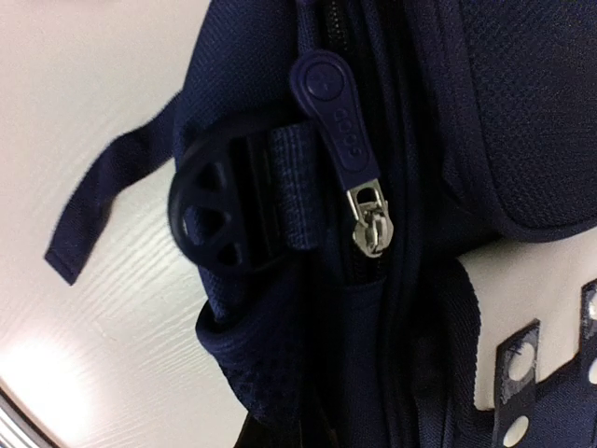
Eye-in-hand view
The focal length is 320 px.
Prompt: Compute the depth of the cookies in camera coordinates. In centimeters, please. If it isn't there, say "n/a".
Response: n/a

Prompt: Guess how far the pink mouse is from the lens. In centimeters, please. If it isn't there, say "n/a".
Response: n/a

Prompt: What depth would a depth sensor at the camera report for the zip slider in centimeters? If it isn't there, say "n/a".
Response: about 7.9 centimeters

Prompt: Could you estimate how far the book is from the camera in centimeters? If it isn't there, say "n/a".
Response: n/a

